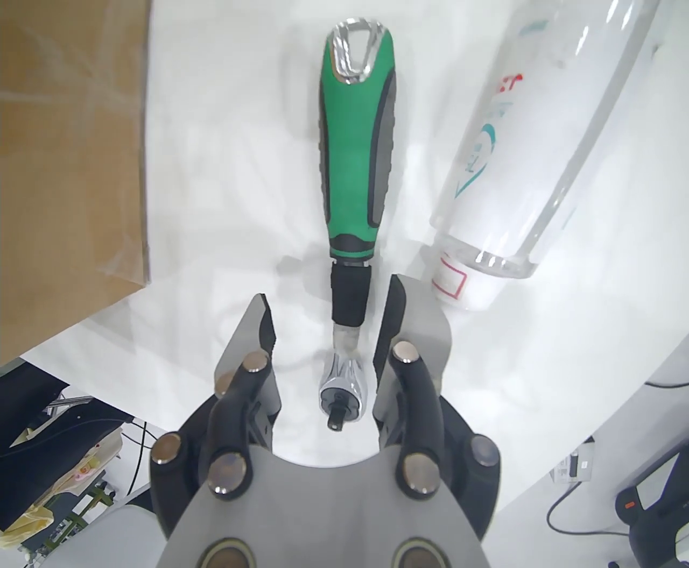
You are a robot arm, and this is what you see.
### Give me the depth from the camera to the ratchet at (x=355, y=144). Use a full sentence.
The ratchet at (x=355, y=144) has a depth from the camera of 10.1 centimetres.

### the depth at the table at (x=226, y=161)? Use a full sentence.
Seen from the camera, the table at (x=226, y=161) lies at a depth of 14.2 centimetres.

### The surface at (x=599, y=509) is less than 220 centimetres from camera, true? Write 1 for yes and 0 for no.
1

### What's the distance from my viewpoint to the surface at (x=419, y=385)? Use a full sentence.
Measured from the camera, the surface at (x=419, y=385) is 7.2 centimetres away.

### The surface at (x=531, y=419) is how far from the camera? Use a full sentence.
Seen from the camera, the surface at (x=531, y=419) lies at a depth of 16.2 centimetres.

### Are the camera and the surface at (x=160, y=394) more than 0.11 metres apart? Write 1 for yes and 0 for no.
1

